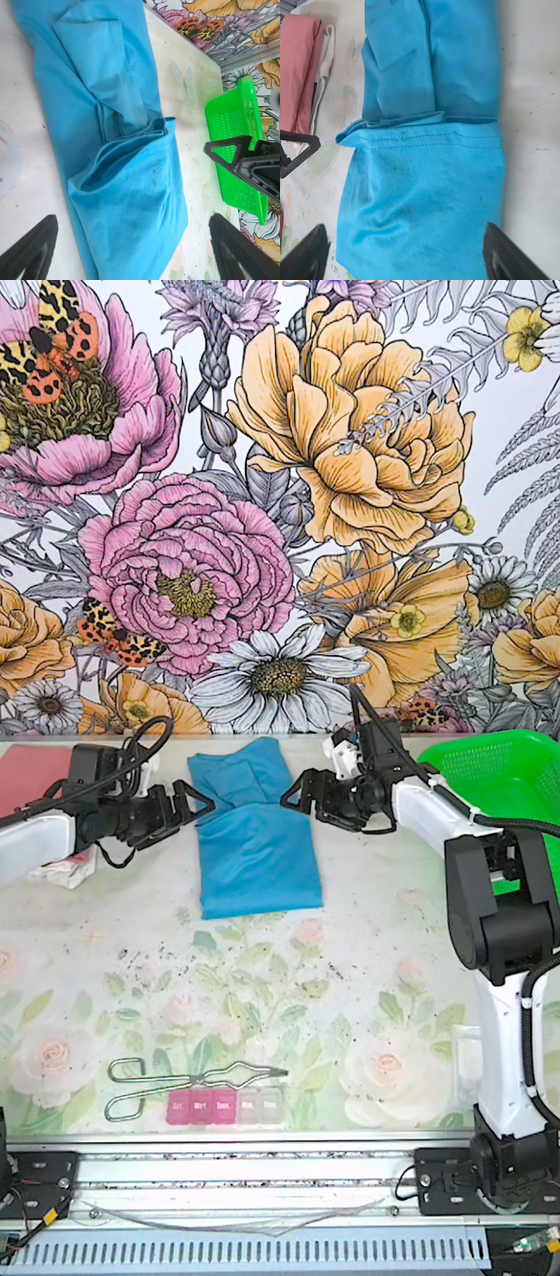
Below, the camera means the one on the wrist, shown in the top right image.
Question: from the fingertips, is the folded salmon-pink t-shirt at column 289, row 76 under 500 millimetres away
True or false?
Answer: True

